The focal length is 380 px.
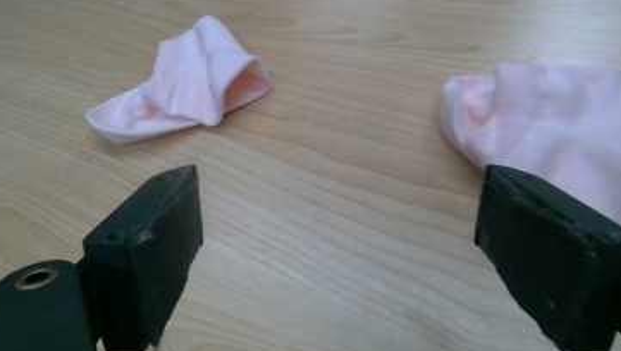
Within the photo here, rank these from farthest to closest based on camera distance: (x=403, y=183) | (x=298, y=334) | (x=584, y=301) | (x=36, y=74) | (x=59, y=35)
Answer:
(x=59, y=35) > (x=36, y=74) > (x=403, y=183) > (x=298, y=334) > (x=584, y=301)

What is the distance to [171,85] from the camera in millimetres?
238

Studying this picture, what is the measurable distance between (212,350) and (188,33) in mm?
212

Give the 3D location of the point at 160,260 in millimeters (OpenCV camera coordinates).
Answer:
(-29, 17, 73)

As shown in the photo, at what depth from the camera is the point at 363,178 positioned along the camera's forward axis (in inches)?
7.52

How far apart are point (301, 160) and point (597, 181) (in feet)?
0.45

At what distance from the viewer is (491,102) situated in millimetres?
186

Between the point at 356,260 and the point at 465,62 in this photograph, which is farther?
the point at 465,62

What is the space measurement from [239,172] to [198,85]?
70 millimetres

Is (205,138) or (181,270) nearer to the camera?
(181,270)

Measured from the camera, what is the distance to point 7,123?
0.886ft

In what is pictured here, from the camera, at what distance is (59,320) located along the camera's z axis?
0.05 m

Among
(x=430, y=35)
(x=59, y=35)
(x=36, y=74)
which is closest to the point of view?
(x=430, y=35)

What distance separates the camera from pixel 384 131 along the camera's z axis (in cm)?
20.7

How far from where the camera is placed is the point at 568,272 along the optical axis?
68 millimetres

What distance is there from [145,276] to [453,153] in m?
0.16

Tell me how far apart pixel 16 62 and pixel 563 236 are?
409mm

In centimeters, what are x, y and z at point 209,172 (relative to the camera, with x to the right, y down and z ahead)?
(-5.7, -0.2, 21.0)

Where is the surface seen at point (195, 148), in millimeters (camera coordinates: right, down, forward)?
(-69, -16, 223)

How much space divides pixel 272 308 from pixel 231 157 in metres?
0.09

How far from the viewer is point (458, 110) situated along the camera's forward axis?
188 millimetres

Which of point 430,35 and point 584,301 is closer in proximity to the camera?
point 584,301

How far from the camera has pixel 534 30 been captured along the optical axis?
0.24 m
